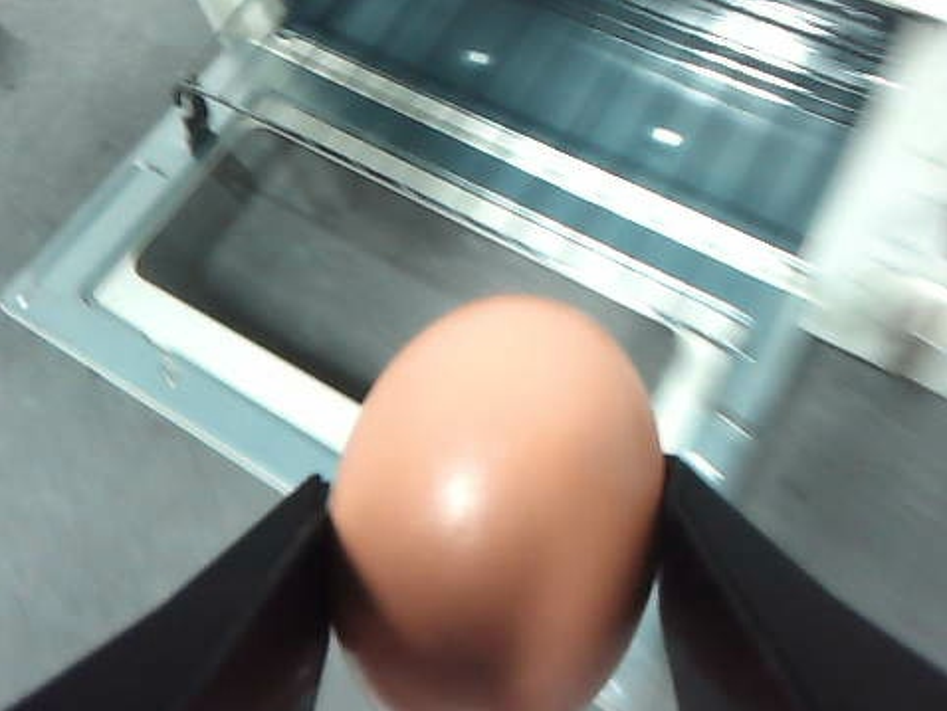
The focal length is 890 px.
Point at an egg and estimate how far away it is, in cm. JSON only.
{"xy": [498, 539], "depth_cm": 9.6}
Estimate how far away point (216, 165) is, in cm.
45.0
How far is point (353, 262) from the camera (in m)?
0.42
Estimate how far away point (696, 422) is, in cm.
37.1
